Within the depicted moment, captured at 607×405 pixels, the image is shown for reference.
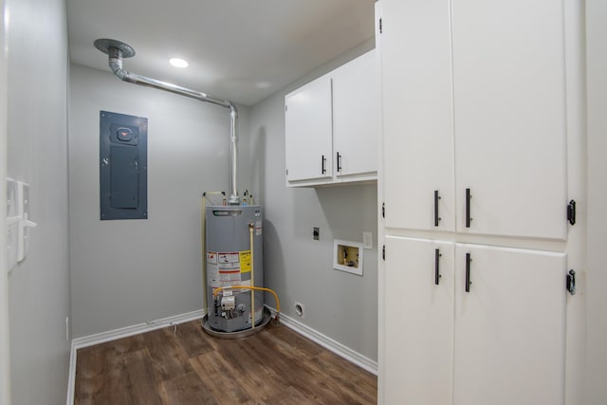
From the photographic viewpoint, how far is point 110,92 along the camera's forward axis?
2752 millimetres

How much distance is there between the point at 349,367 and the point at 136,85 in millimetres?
3344

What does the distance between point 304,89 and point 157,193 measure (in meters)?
1.91

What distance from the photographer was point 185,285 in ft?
10.4

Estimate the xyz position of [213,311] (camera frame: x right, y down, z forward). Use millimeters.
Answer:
(-907, 1104, 2850)

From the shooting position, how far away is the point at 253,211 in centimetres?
300

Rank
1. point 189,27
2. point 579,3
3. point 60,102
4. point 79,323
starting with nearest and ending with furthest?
1. point 579,3
2. point 60,102
3. point 189,27
4. point 79,323

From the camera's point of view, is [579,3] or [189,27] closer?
[579,3]

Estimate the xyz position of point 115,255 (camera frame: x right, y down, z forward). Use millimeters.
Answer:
(-1850, 522, 2766)

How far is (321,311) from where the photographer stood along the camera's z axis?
2.71 metres

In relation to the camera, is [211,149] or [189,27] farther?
[211,149]

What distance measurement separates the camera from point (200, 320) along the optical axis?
10.4 ft

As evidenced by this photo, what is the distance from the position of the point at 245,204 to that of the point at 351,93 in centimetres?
188

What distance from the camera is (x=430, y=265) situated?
4.18 ft

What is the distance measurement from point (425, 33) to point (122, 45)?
233cm

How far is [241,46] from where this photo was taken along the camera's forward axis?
2354mm

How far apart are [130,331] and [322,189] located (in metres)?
2.39

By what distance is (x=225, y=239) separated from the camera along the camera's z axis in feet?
9.37

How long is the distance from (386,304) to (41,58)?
1695 mm

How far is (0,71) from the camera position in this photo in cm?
39

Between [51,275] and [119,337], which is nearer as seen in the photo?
[51,275]

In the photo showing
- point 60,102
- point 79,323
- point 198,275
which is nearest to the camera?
point 60,102

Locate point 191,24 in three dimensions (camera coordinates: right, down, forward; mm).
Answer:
(-815, -1293, 2041)
